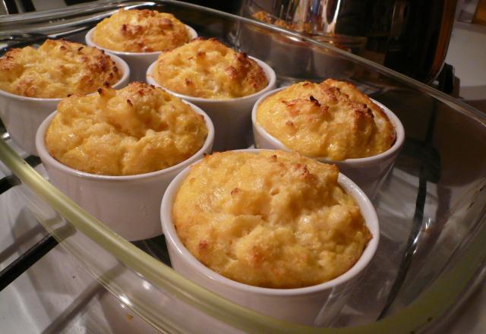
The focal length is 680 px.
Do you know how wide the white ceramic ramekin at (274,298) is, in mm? 76 mm.
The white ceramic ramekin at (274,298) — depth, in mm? 267 mm.
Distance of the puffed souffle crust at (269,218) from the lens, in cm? 30 cm.
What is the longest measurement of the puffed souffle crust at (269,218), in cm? 9 cm.
